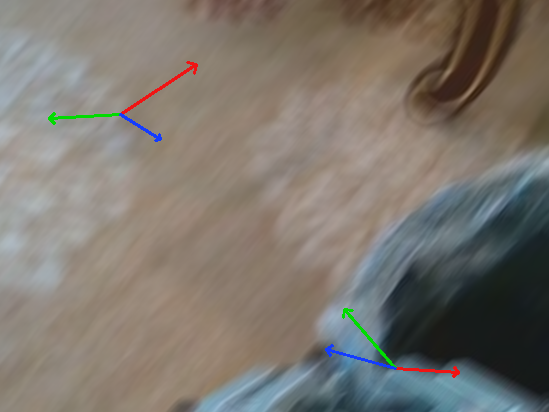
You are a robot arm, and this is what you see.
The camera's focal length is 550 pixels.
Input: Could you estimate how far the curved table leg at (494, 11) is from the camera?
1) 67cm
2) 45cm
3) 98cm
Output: 1) 67cm
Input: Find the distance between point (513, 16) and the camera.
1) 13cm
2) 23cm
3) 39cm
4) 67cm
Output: 4) 67cm
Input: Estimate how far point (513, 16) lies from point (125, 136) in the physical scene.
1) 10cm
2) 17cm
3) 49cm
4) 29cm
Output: 3) 49cm
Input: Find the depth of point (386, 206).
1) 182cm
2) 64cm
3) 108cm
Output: 2) 64cm
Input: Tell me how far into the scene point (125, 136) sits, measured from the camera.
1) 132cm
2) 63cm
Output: 2) 63cm
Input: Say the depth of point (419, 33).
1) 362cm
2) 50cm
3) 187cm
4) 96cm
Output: 4) 96cm
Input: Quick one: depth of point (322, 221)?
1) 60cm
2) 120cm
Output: 1) 60cm
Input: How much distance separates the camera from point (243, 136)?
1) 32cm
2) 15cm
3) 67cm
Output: 3) 67cm
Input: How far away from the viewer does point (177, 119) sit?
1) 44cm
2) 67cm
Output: 2) 67cm
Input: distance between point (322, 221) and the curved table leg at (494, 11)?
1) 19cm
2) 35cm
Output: 2) 35cm
